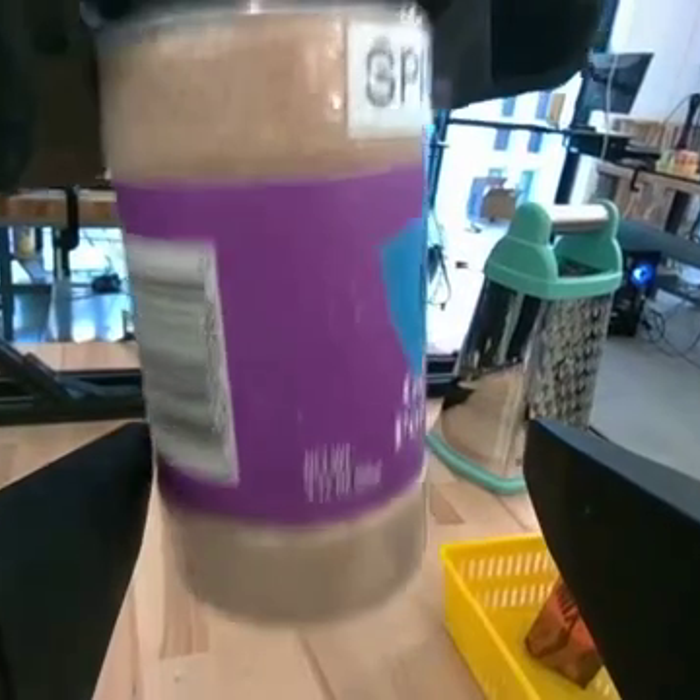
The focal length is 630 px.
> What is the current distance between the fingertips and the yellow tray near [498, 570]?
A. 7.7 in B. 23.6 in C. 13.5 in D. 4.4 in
C. 13.5 in
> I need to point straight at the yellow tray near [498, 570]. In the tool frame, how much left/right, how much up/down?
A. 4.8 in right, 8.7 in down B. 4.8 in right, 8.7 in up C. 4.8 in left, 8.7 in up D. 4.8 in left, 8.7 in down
A. 4.8 in right, 8.7 in down
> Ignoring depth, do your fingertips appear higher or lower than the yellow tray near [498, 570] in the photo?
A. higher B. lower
A. higher
